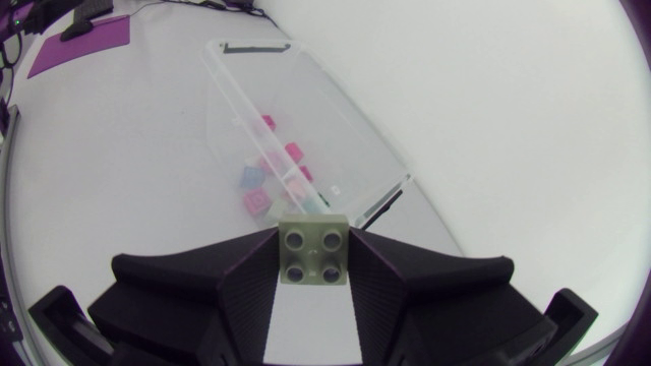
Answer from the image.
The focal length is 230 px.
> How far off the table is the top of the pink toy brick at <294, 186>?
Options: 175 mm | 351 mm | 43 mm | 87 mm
175 mm
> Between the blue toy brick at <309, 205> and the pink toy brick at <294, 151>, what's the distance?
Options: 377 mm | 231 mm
231 mm
